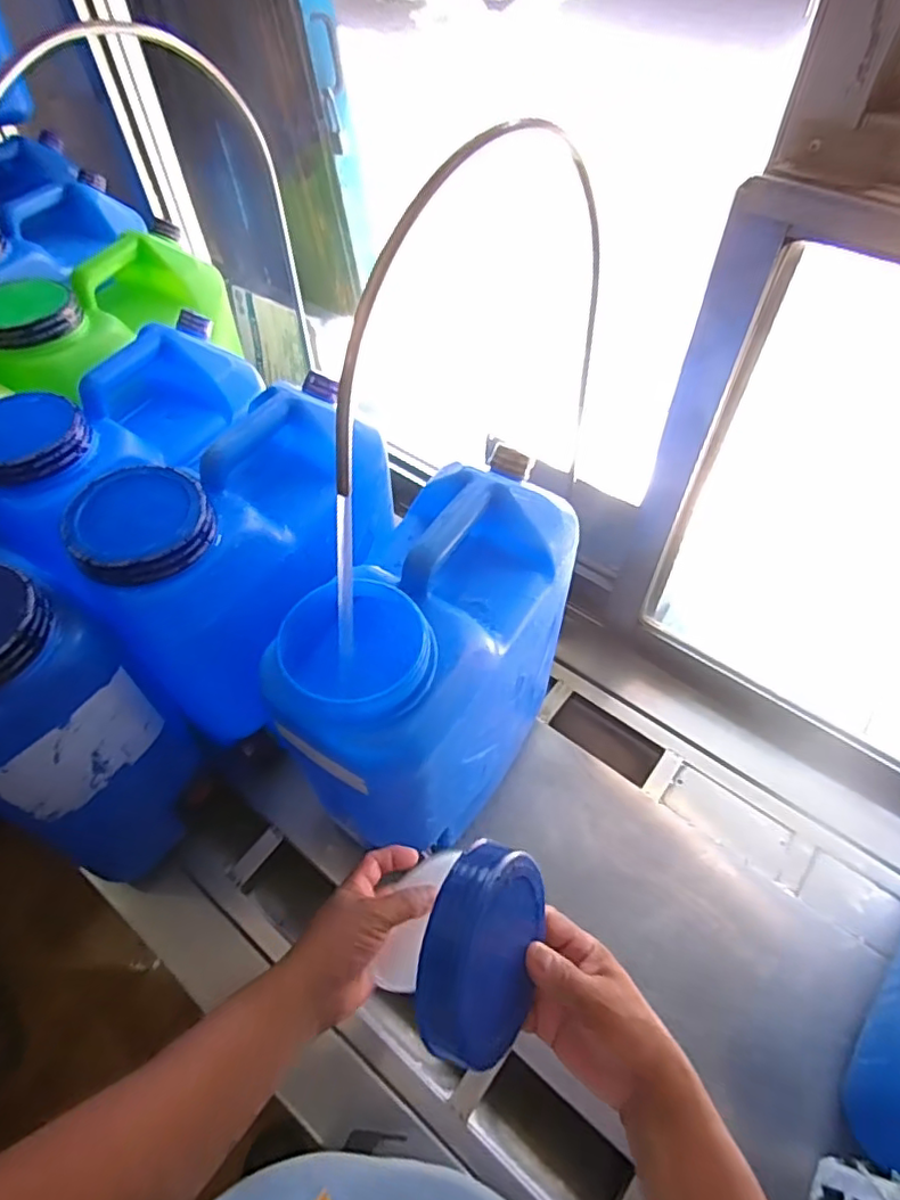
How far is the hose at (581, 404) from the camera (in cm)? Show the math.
Edges: (548, 121), (344, 658)
Physical size ≈ 41.0 cm
Size in the image = √((548 − 344)² + (658 − 121)²) = 574 px
Focal length ≈ 630 px
Depth = focal length × physical size ÷ size in the image = 630 × 41.0 ÷ 574 = 45.0 cm
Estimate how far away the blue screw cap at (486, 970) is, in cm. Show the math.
Edges: (500, 844), (459, 1067)
Physical size ≈ 13.5 cm
Size in the image = √((500 − 459)² + (1067 − 844)²) = 227 px
Depth = focal length × physical size ÷ size in the image = 630 × 13.5 ÷ 227 = 37.5 cm
